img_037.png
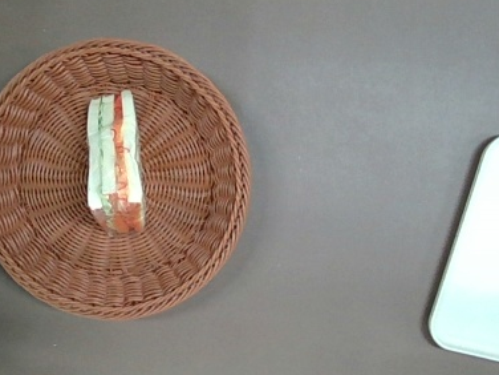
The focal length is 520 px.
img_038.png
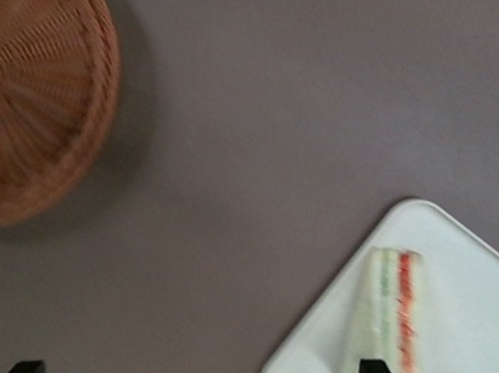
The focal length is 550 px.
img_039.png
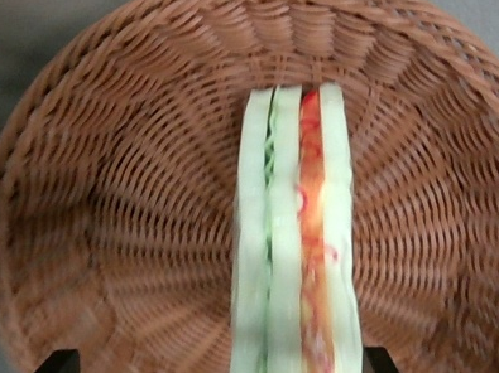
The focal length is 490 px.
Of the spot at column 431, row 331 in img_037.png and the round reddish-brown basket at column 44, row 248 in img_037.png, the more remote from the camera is the spot at column 431, row 331 in img_037.png.
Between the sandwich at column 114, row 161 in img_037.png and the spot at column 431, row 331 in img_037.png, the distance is 0.430m.
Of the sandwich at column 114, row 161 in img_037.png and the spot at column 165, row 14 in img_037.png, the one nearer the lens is the sandwich at column 114, row 161 in img_037.png.
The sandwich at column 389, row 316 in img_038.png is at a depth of 0.547m.
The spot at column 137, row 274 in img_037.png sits 0.566m from the camera.
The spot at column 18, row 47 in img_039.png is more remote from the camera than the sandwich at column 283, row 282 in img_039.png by 0.081m.
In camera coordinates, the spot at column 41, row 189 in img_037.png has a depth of 0.552m.
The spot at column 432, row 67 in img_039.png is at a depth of 0.215m.
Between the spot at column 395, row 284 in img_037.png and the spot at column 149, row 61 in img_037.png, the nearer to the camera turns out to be the spot at column 149, row 61 in img_037.png.
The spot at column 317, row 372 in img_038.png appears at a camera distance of 0.561m.
